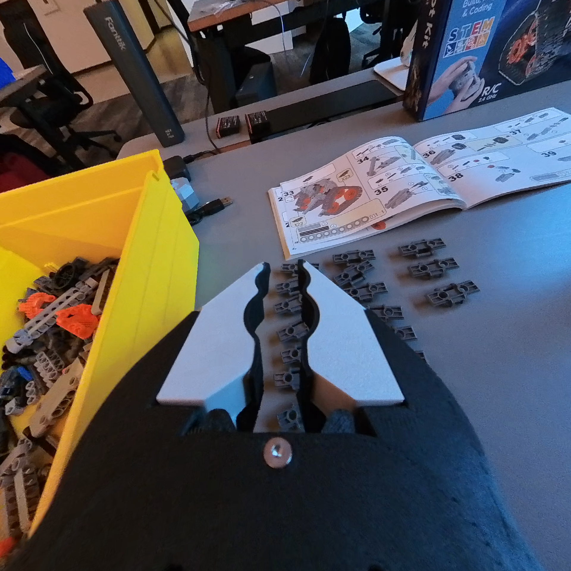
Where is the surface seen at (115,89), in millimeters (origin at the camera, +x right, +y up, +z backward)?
(-2713, 3130, -3817)

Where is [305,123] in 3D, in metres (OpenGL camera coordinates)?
(0.034, 0.275, -0.406)

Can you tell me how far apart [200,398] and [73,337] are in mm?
242

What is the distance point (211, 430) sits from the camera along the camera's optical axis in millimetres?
57

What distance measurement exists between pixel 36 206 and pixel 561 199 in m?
0.492

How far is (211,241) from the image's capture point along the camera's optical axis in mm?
284

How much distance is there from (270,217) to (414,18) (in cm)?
210.4

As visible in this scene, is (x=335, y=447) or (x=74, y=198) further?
(x=74, y=198)

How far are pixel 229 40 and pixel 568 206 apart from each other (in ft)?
5.206

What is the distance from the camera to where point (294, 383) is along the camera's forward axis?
171 mm

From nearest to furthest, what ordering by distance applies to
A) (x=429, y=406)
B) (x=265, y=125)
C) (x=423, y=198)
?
1. (x=429, y=406)
2. (x=423, y=198)
3. (x=265, y=125)

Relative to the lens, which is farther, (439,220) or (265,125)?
(265,125)

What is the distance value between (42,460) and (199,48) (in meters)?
1.836

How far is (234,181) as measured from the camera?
34.8cm

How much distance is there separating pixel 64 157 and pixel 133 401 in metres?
2.488

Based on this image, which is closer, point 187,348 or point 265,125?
point 187,348

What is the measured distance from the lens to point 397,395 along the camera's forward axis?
0.213ft

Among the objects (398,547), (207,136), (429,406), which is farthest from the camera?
(207,136)

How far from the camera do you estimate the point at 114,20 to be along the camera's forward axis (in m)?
0.328

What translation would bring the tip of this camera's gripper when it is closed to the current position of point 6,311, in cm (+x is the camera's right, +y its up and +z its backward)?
(-27.7, -4.1, -8.6)

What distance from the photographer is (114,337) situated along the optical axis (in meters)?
0.113

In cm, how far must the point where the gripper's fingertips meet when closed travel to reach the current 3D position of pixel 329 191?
16.9

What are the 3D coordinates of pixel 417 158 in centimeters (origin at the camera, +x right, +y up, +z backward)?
(14.5, 14.0, -26.4)

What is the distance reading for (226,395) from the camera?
0.218 ft

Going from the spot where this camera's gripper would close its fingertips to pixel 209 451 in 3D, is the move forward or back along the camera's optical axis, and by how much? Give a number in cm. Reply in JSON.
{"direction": "back", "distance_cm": 10.2}

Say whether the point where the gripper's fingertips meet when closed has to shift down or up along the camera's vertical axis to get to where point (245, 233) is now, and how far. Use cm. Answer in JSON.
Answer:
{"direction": "up", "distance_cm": 4.6}

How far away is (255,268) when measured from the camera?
0.405ft
